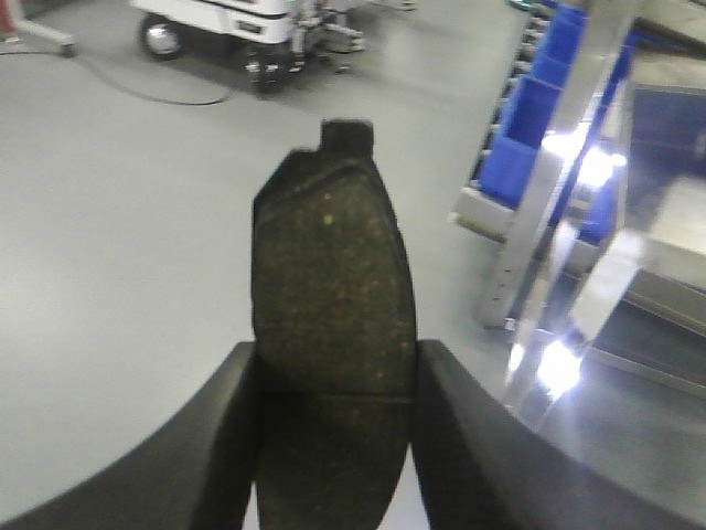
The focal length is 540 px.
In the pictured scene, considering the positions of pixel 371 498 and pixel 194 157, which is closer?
pixel 371 498

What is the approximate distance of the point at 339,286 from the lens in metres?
0.112

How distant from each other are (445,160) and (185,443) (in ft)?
6.715

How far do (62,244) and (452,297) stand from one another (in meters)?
1.115

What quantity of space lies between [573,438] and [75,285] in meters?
1.292

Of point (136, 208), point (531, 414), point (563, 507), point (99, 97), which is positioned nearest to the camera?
point (563, 507)

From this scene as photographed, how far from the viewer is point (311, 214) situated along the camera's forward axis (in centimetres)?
11.1

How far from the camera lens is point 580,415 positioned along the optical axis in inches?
51.28

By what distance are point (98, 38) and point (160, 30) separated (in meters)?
0.410

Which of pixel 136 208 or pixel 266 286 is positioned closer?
pixel 266 286

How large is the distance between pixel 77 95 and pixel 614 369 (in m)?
2.091

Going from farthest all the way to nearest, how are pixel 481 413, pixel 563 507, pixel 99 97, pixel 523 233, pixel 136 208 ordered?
pixel 99 97 > pixel 136 208 > pixel 523 233 > pixel 481 413 > pixel 563 507

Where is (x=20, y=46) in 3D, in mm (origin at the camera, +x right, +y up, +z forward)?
(-1403, 849, 2392)

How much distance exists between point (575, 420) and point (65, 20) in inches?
108.45

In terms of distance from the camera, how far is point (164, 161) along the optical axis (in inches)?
73.90

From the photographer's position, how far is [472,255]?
1.678 metres

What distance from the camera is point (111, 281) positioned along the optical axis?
1.461 meters

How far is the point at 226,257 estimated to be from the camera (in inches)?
61.55

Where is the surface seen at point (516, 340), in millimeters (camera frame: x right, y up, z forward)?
(452, -257, 1398)

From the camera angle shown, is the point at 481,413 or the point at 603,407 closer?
the point at 481,413

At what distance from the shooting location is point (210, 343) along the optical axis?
4.393 ft

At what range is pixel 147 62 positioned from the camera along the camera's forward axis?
7.882 feet

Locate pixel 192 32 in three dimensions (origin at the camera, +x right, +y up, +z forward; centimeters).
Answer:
(-62.9, 88.4, 231.9)
